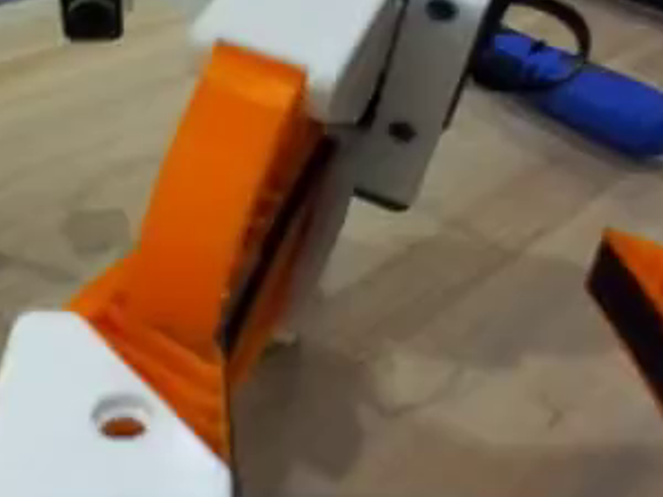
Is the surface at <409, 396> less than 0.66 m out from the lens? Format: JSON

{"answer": true}

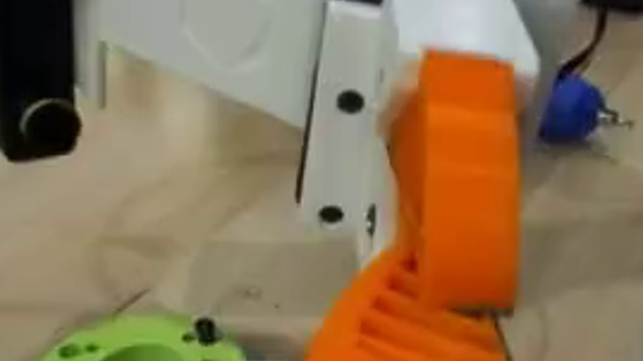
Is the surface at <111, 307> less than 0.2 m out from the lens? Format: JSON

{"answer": false}

